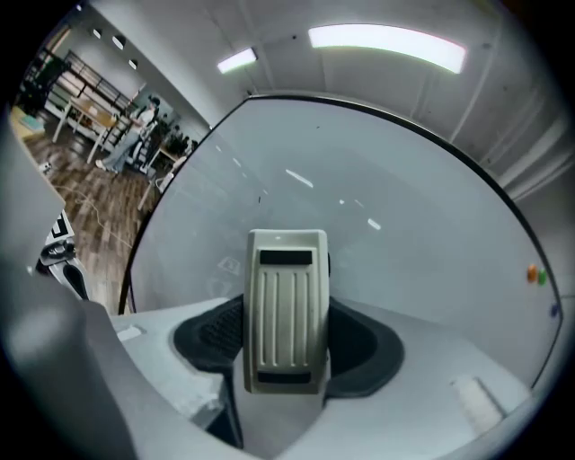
How far away from the viewer does the spot at (232, 181) sit? Round it.
0.24 metres

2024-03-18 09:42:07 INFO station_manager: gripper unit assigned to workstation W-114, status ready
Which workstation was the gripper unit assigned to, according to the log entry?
Workstation W-114

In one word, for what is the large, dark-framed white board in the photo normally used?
Writing

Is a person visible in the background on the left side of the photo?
Yes, a person is visible there.

What's the distance from my viewpoint to the point at (288, 305)? Round it.
0.07 metres

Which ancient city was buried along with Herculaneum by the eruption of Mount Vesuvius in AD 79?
Pompeii

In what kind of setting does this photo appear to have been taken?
An indoor office or workspace

